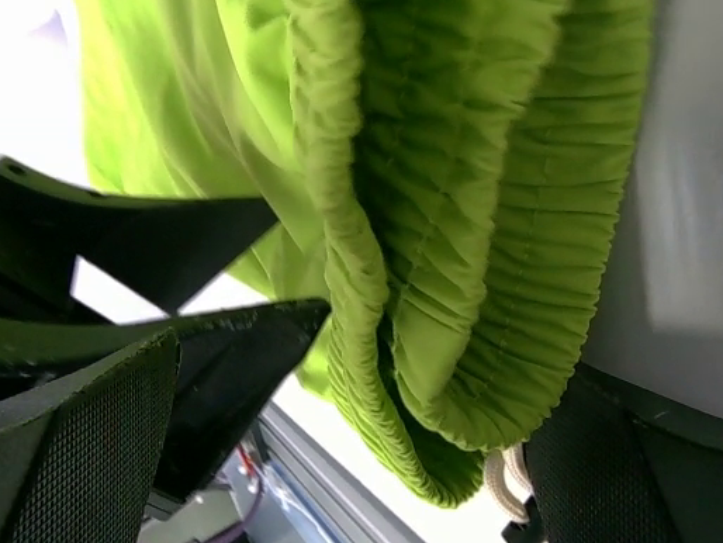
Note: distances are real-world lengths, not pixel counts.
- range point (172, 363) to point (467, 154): 86 mm
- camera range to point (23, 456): 73 mm
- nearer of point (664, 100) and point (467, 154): point (664, 100)
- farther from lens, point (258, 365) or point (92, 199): point (92, 199)
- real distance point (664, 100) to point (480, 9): 38 mm
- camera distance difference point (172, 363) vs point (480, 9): 27 mm
